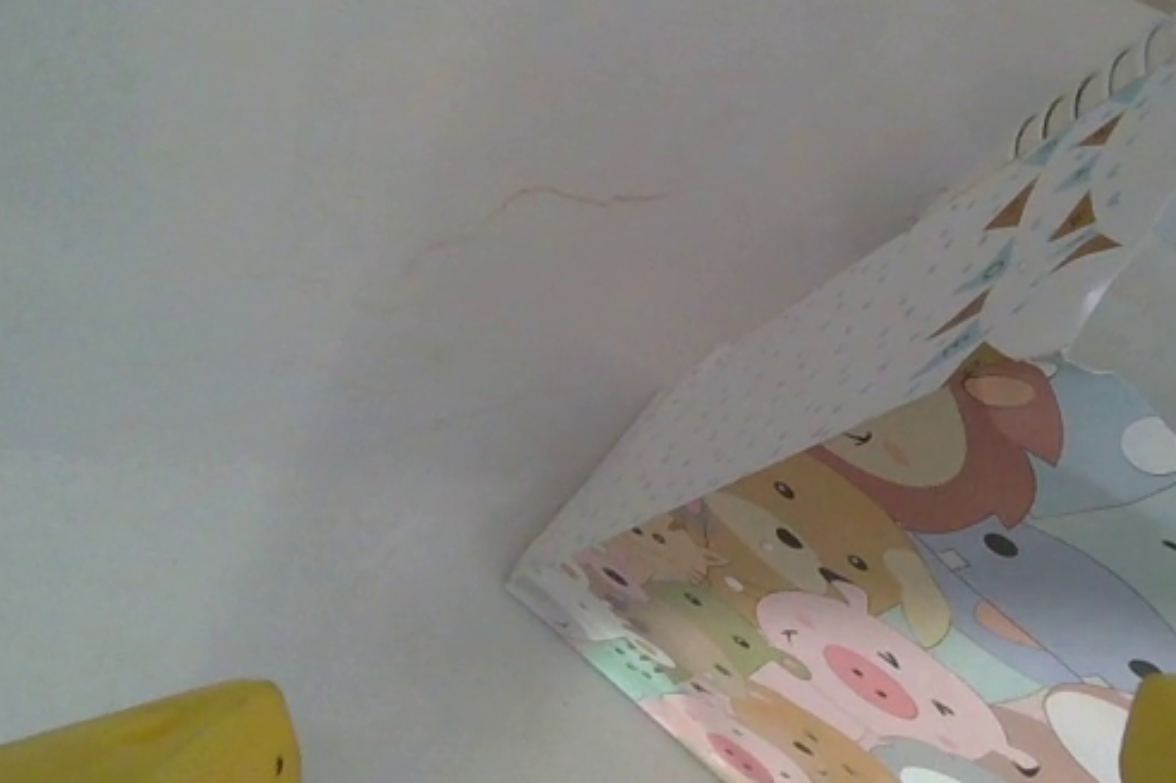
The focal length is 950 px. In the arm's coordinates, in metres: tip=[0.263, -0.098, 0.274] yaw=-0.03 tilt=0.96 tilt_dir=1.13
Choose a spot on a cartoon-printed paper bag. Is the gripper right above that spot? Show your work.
Cartoon-printed paper bag: at (892, 556)
Going straight down, the gripper lands at: (323, 762)
Offset right in the picture ≈ 0.072 m
Offset up in the picture ≈ 0.034 m
Picture right, in the arm's axes = (cos(yaw), sin(yaw)) = (cos(-0.03), sin(-0.03)) = (1.000, -0.030)
Picture up, in the arm's axes = (-sin(yaw), cos(yaw)) = (0.030, 1.000)
Move = offset right × picture right + offset up × picture up = 0.072 × (1.000, -0.030) + 0.034 × (0.030, 1.000) = (0.073, 0.032) m
Target = tip + move = (0.263, -0.098) + (0.073, 0.032) = (0.336, -0.066) m
Distance to move = √(0.073² + 0.032²) = 0.080 m
Lined up (within 0.02 m)? 0.080 ≥ 0.02, so no
